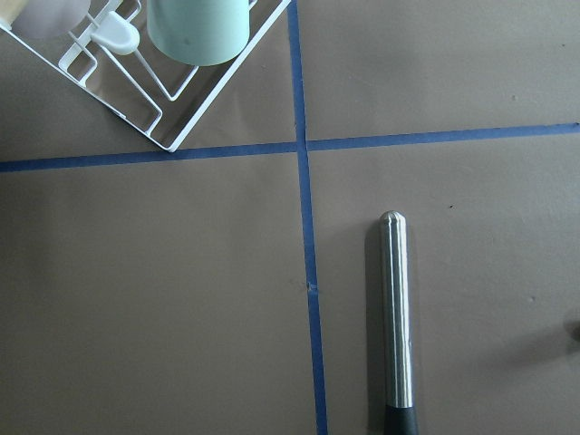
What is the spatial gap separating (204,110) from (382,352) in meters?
0.279

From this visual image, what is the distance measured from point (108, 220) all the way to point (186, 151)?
95mm

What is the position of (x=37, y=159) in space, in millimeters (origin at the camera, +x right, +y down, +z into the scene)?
(-234, -56, 389)

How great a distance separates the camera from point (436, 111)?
399 mm

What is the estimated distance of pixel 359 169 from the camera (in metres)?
0.395

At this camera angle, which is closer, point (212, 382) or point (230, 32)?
point (230, 32)

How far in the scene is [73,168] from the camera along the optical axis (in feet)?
1.277

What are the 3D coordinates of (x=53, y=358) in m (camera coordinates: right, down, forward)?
(-0.216, 0.126, 0.382)

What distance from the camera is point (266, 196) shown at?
1.286 feet

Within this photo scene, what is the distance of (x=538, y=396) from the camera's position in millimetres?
389

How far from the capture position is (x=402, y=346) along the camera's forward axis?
14.57 inches

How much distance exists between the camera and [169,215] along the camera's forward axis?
38.9cm

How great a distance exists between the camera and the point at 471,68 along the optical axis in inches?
15.78

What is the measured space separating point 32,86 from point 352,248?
1.096 ft

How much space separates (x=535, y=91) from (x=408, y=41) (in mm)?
130

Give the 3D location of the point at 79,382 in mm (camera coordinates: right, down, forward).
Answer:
(-191, 148, 381)

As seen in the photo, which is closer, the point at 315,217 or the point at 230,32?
the point at 230,32

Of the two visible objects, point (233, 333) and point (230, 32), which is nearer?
point (230, 32)

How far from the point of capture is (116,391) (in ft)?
1.252

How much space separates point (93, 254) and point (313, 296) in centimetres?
20.5

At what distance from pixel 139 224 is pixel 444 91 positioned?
1.023 ft
